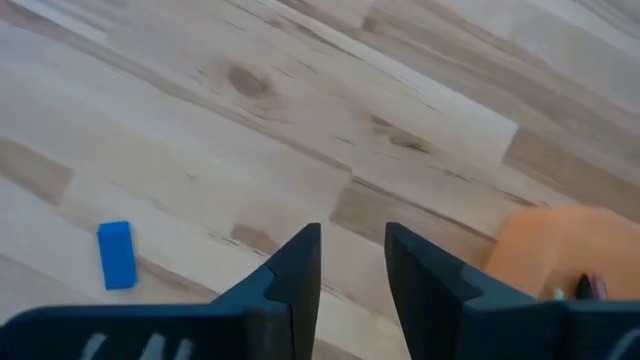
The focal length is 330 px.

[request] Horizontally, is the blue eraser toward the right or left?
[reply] Left.
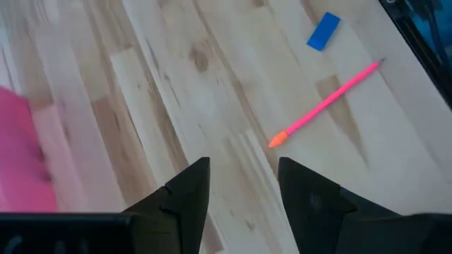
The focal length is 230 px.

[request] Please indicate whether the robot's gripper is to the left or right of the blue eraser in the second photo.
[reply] Left.
